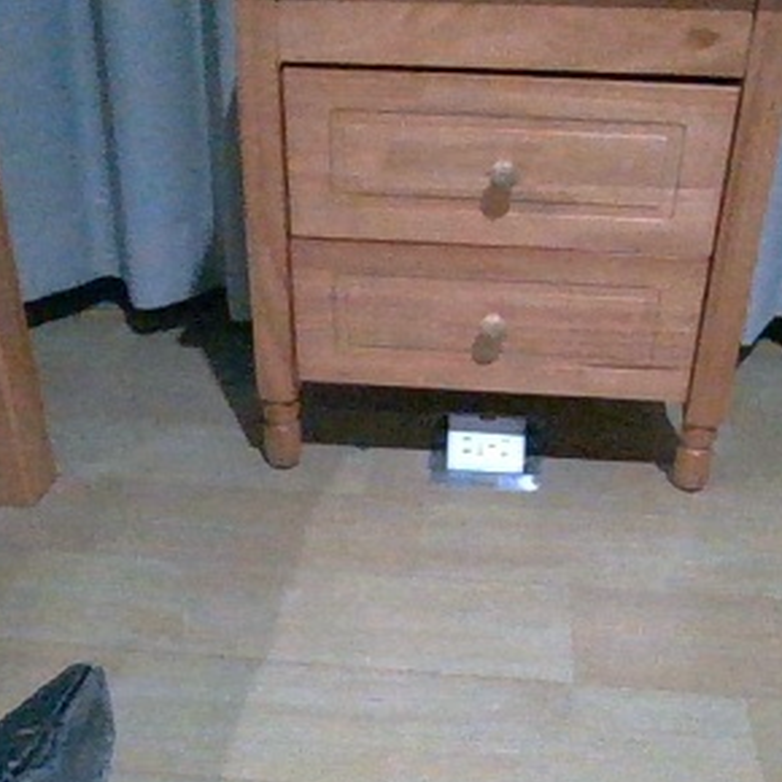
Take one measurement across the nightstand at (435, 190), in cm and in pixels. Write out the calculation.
Real span ≈ 43.9 cm
Edges: (246, 181), (765, 207)
Span in the image = √((765 - 246)² + (207 - 181)²) = 520 px
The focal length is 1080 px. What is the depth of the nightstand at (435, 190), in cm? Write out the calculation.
Depth = focal length × real span / span in the image = 1080 × 43.9 / 520 = 91.2 cm
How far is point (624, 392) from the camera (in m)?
0.991
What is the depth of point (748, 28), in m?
0.832
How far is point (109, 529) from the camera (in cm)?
102.2
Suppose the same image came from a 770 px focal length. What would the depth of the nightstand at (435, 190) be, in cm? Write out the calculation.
Depth = focal length × real span / span in the image = 770 × 43.9 / 520 = 65.0 cm
